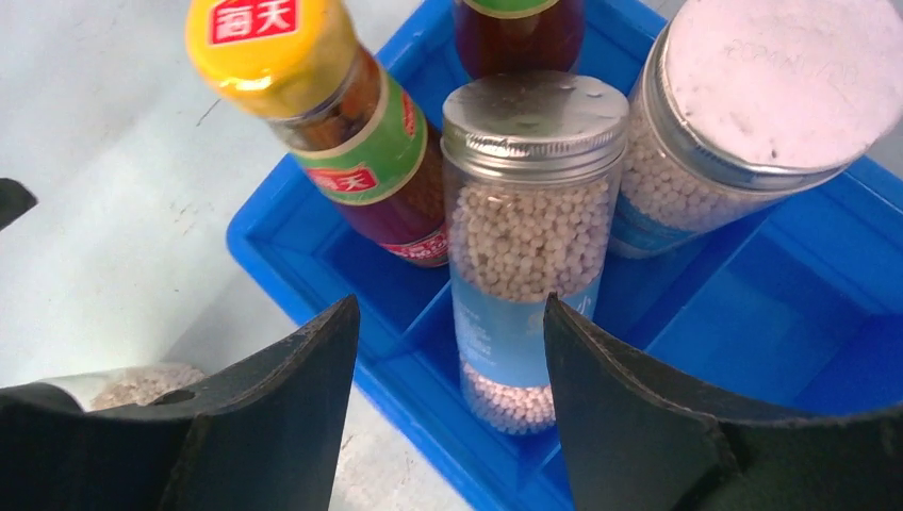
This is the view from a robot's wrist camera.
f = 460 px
how far ahead along the gripper direction is the silver-lidded jar near (530, 240)
Tell me briefly. 0.7 in along the approach axis.
my fingertips and the blue tray near (261, 250): how far apart? Tell me briefly. Looks like 4.3 in.
In this wrist-cam shot, is the silver-lidded jar near (530, 240) on the left or the right side of the fingers? Tell me briefly. Right!
